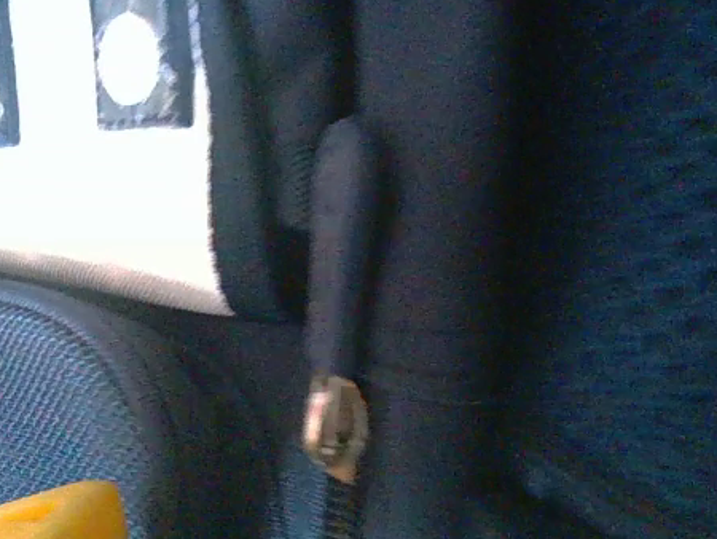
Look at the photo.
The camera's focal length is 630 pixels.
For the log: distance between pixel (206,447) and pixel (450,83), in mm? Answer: roughly 69 millimeters
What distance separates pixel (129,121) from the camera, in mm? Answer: 108 millimeters, roughly.
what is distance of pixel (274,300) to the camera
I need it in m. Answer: Pixel (274,300) sits about 0.098 meters away.
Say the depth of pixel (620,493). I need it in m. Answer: Its depth is about 0.072 meters.
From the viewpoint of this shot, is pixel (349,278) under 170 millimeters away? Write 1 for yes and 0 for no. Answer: 1
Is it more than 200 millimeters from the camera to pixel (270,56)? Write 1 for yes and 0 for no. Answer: 0
